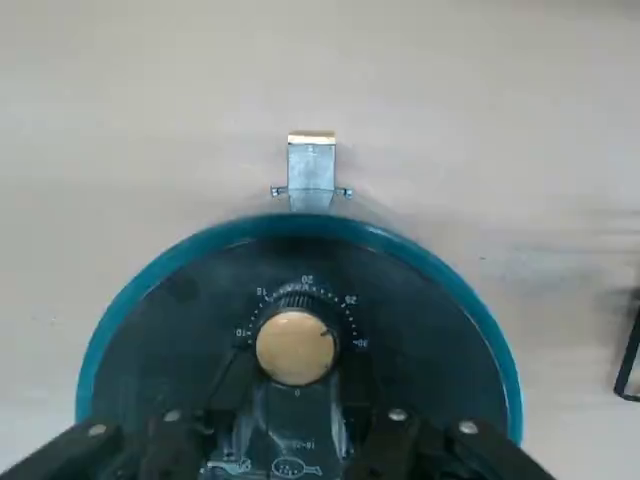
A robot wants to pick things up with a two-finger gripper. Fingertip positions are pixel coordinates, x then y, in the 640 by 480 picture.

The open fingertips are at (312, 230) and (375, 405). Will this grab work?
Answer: No

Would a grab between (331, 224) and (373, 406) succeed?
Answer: No

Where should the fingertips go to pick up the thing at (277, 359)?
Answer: [[229, 320], [362, 341]]

